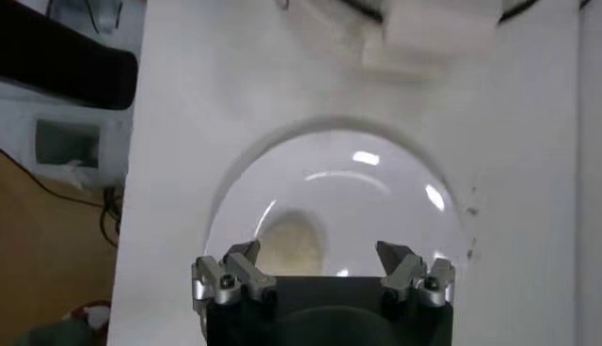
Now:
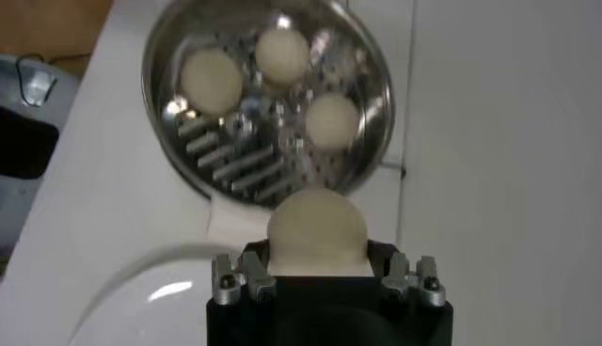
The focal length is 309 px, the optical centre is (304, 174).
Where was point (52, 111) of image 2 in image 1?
[124, 35]
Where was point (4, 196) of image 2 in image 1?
[103, 132]
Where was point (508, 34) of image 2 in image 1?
out of view
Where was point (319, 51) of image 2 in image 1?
out of view
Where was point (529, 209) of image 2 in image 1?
out of view
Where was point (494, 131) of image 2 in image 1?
out of view
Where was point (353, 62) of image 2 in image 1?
out of view
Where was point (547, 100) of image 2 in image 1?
out of view
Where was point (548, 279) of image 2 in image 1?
out of view
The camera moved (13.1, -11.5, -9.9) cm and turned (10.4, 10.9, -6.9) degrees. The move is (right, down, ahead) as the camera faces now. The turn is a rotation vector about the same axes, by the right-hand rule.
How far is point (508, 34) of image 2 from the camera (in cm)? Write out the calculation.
Match in image 1: out of view, so can't triangulate
Depth by eye ≈ 79.2 cm
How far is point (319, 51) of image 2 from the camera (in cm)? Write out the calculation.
Match in image 1: out of view, so can't triangulate
Depth by eye ≈ 45.6 cm
